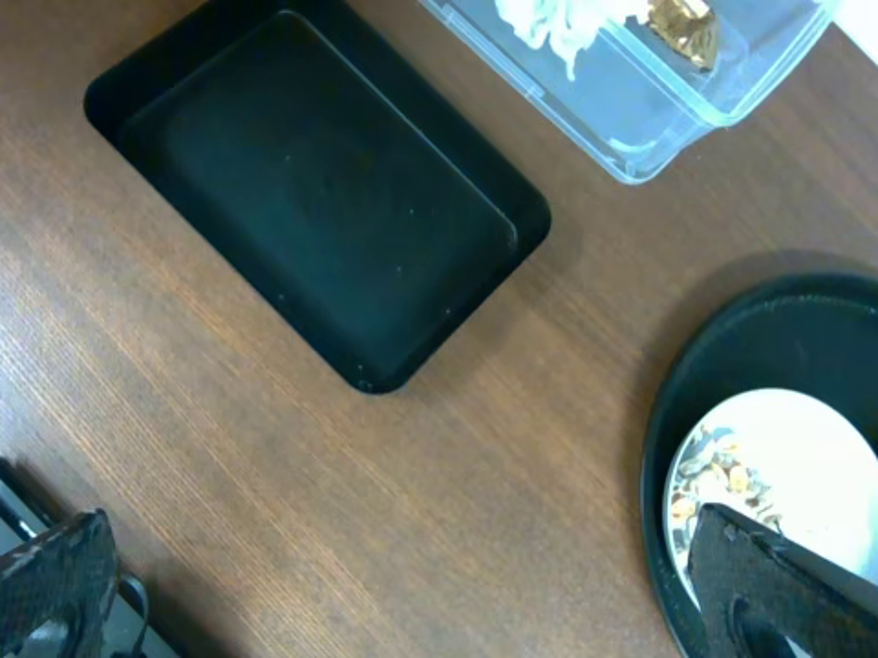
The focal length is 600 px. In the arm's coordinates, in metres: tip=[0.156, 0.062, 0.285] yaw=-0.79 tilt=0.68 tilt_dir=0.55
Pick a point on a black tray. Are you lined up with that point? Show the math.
Black tray: at (328, 172)
Where the gripper would land if lowered vertically: (319, 474)
Gap right in the image ≈ -0.002 m
Gap up in the image ≈ 0.208 m
Image right, in the arm's axes = (cos(yaw), sin(yaw)) = (cos(-0.79), sin(-0.79)) = (0.704, -0.710)
Image up, in the arm's axes = (-sin(yaw), cos(yaw)) = (0.710, 0.704)
Move = gap right × image right + gap up × image up = -0.002 × (0.704, -0.710) + 0.208 × (0.710, 0.704) = (0.146, 0.148) m
Goal = tip + move = (0.156, 0.062) + (0.146, 0.148) = (0.302, 0.210) m
Distance to move = √(0.146² + 0.148²) = 0.208 m
Lined up (within 0.02 m)? 0.208 ≥ 0.02, so no
